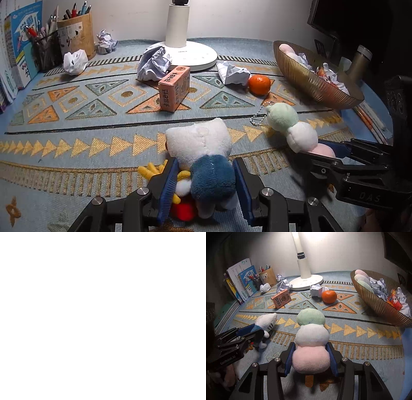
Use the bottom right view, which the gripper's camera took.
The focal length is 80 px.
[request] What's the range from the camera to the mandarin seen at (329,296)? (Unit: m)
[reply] About 0.188 metres from the camera.
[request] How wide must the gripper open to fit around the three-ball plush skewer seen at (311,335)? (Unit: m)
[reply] I'd estimate 0.049 metres.
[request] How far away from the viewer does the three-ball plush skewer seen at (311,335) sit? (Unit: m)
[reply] It's roughly 0.108 metres from the lens.
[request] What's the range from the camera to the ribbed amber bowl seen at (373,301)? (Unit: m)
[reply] Looks like 0.108 metres.
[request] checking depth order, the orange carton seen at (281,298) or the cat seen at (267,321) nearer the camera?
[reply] It looks like the cat is nearer.
